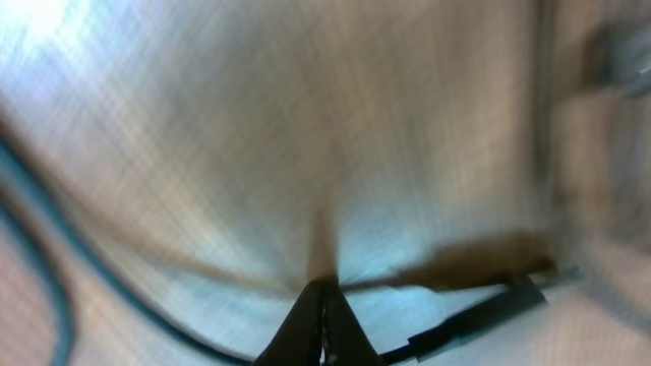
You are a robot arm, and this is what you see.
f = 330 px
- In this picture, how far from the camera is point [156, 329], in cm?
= 10.4
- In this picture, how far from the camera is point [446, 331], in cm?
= 10.6
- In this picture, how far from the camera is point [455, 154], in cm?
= 7.5
